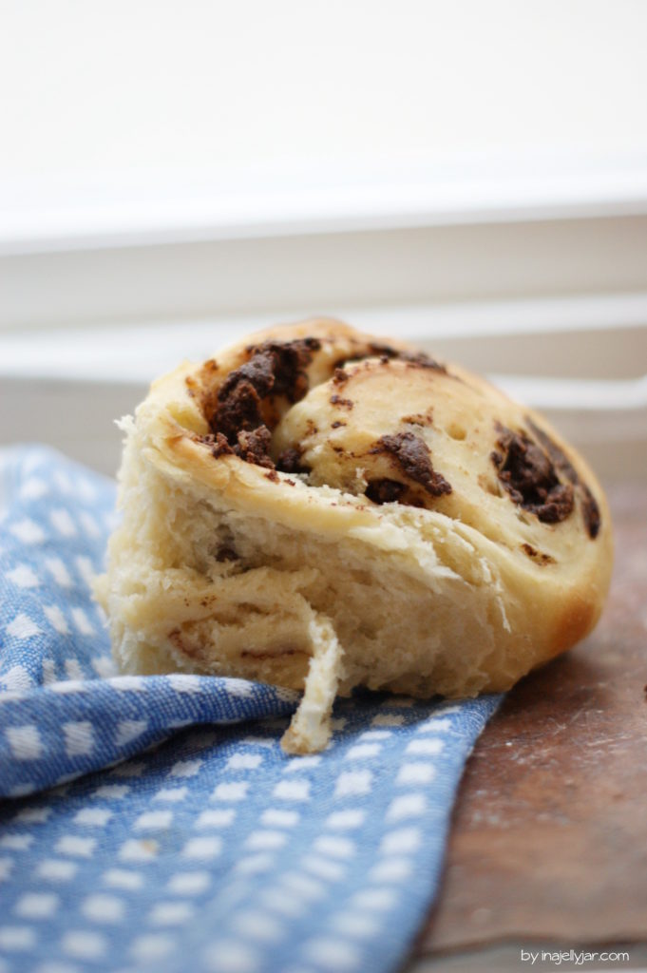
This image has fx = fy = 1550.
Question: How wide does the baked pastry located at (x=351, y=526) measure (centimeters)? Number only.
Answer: 8.3

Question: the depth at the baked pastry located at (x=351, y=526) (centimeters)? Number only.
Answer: 25.0

